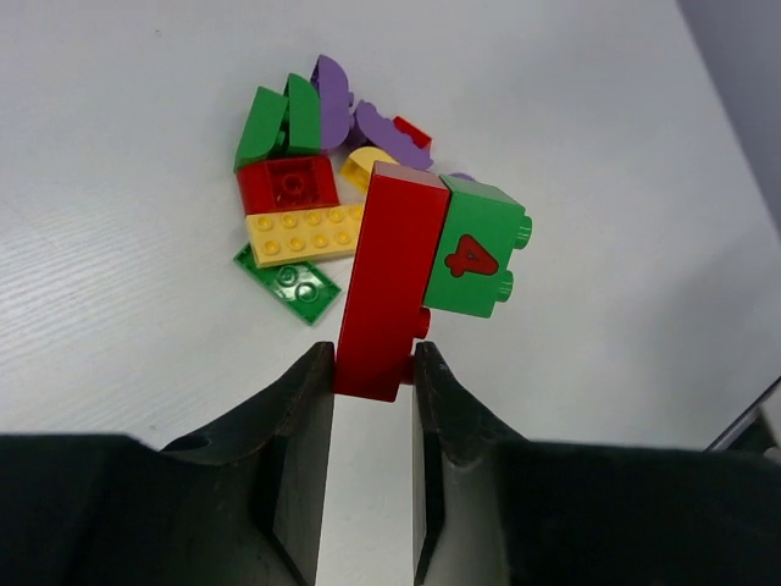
> To drag the small green brick located at x=264, y=134 toward the centre of the photo, which way should it be pulled, left or right?
right
> When handing tools across in bottom-to-top image order, which of the small green brick located at x=264, y=134 or the green lego brick located at x=299, y=286 passes over first?
the green lego brick
> Sliding the camera sideways to get the small green brick located at x=264, y=134 out of the shot quickest, which way should it move, left or right?
right
